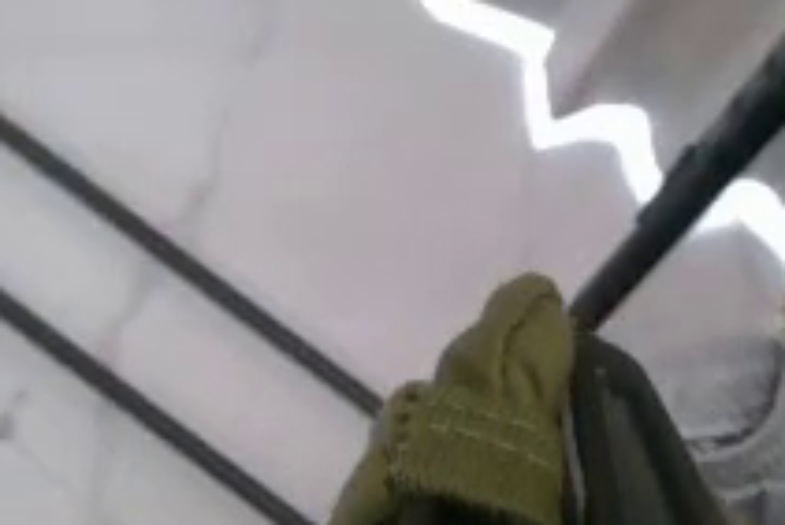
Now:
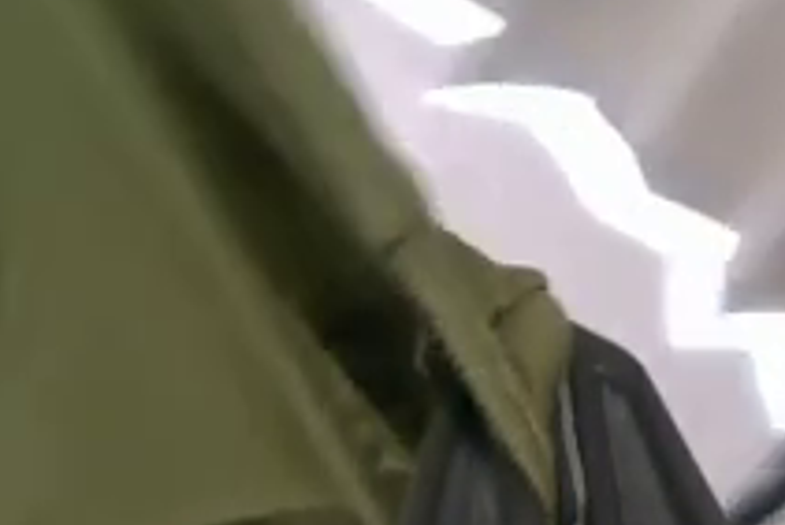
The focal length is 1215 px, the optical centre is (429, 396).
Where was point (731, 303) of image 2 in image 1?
[562, 105]
